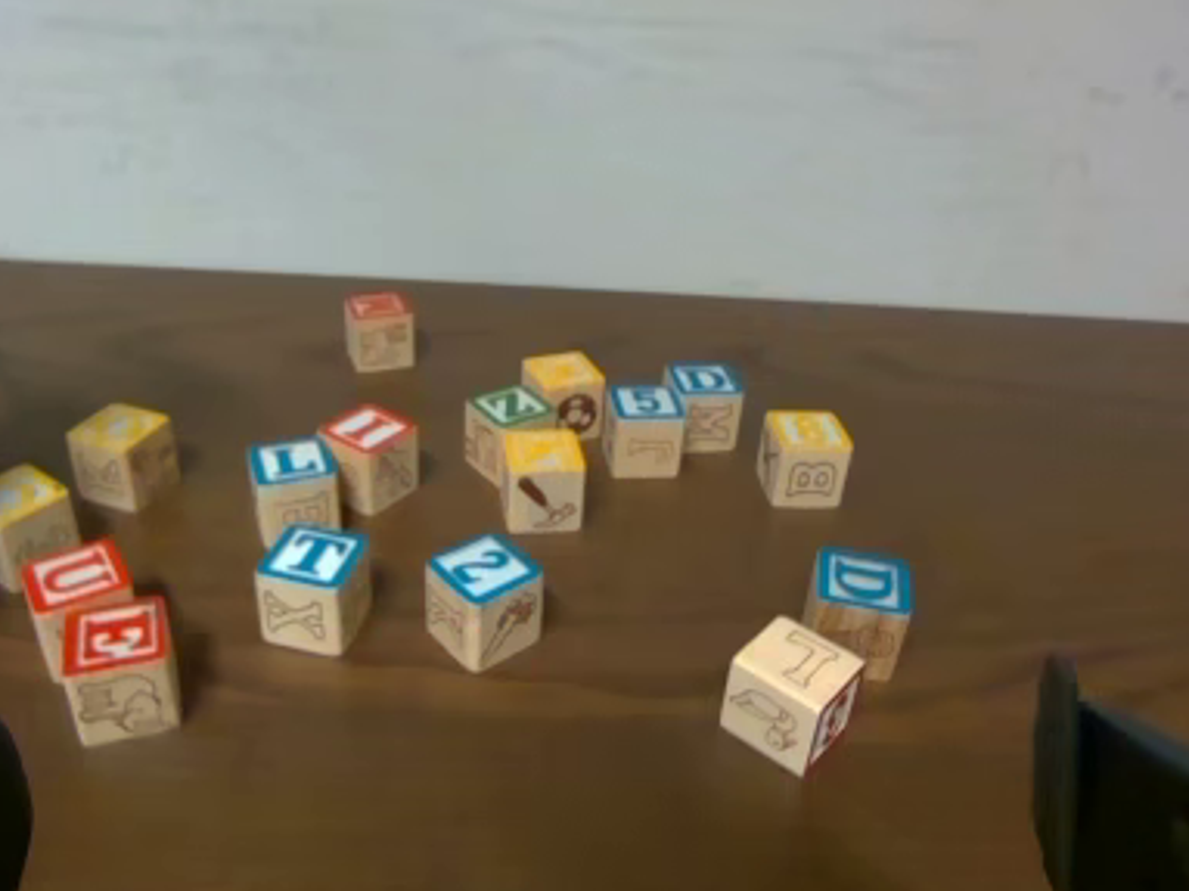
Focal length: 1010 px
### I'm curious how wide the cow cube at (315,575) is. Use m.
0.039 meters

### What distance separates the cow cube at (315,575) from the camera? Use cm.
33.0 centimeters

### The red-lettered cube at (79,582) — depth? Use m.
0.324 meters

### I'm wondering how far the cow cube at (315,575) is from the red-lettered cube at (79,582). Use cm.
7.6 centimeters

